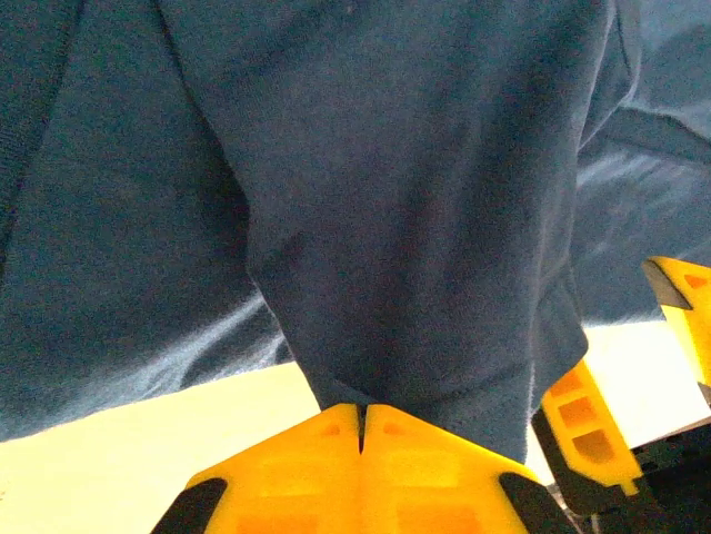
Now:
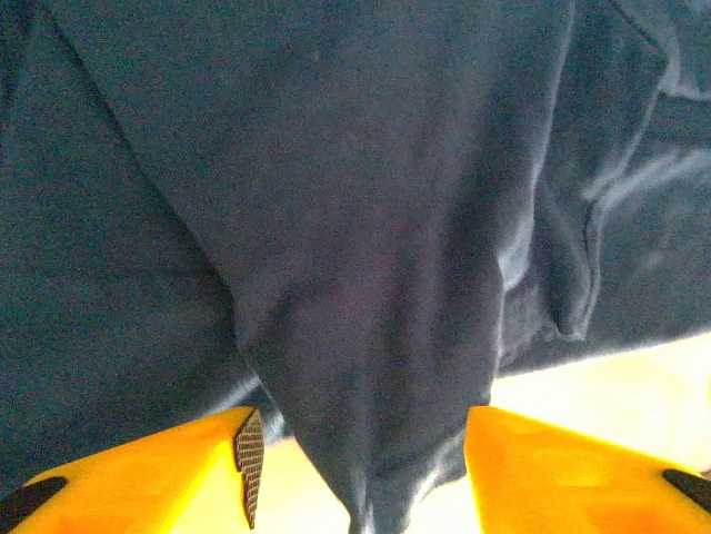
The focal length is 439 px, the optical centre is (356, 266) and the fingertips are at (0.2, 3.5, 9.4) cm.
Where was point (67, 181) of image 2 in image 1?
[125, 86]
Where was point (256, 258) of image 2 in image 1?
[278, 178]
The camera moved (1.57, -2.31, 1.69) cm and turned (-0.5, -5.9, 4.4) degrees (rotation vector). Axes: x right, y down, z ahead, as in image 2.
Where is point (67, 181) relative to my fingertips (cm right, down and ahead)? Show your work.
Same point in image 1: (125, 86)
Lens distortion: small
With the camera's turn undone = (125, 86) rotated by (0.5, 5.9, -4.4) degrees = (167, 106)
Disparity in x = 167 - 67 = 100 px
Pixels from centre = 167 - 356 = -189 px
Depth = (focal length * move right - pixels from centre * move ahead) / disparity = (439 * 1.57 - (-189) * 1.69) / 100 = (689.23 - (-319.41)) / 100 = 1008.64 / 100 = 10.1 cm
Right of the camera = (x - centre x) * depth / focal length = (67 - 356) * 10.1 / 439 = -6.6 cm
Down from the camera = (y - centre y) * depth / focal length = (181 - 266) * 10.1 / 439 = -2.0 cm
From the fingertips = (right, down, depth) - fingertips = (-6.6, -2.0, 10.1) - (0.2, 3.5, 9.4) = (-6.8, -5.5, 0.7) cm
Between the fingers? no
